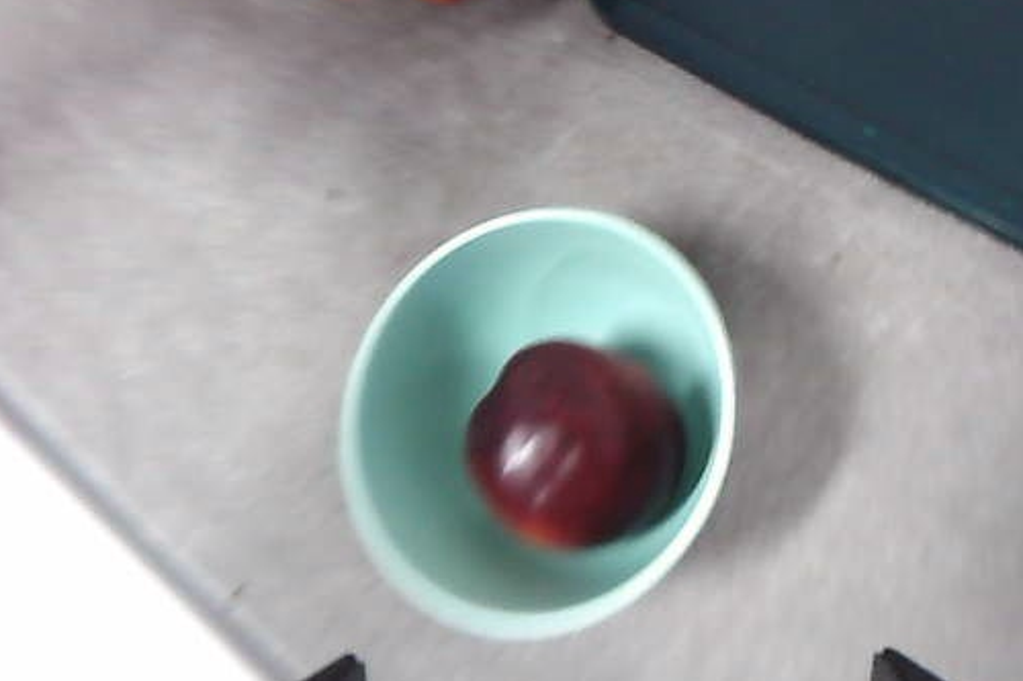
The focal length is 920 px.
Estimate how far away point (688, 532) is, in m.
0.243
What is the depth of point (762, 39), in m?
0.311
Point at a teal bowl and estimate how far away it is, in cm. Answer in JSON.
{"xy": [541, 275], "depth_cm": 29.6}
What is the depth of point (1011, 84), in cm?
28.2
